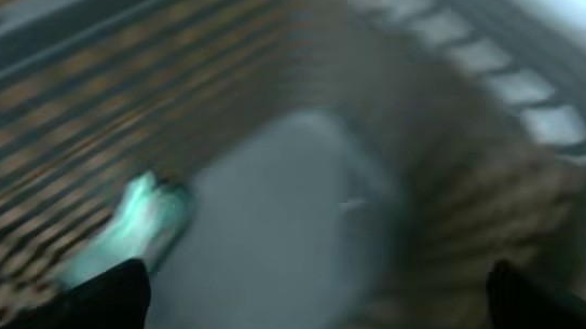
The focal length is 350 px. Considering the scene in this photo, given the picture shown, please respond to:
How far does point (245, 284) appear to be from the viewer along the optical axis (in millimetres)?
388

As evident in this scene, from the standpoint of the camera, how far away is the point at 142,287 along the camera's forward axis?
100mm

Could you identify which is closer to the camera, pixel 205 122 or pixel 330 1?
pixel 330 1

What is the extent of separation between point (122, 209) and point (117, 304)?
30.6 centimetres

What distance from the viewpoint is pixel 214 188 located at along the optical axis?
428mm

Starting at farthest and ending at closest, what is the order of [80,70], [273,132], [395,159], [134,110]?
[273,132]
[395,159]
[134,110]
[80,70]

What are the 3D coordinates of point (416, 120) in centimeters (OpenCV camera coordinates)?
(11.9, -4.3, 33.1)

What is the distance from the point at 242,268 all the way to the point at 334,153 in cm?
18.0

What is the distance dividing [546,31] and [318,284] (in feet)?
1.022

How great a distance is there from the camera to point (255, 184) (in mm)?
433

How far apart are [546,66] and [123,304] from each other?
253 millimetres

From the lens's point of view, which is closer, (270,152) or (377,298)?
(377,298)

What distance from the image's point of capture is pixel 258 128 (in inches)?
17.59

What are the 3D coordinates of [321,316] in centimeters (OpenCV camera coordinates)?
(3.0, 16.2, 37.5)

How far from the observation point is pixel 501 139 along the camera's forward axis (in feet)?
0.838

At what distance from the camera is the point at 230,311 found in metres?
0.376

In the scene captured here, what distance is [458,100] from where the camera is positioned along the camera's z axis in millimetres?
275
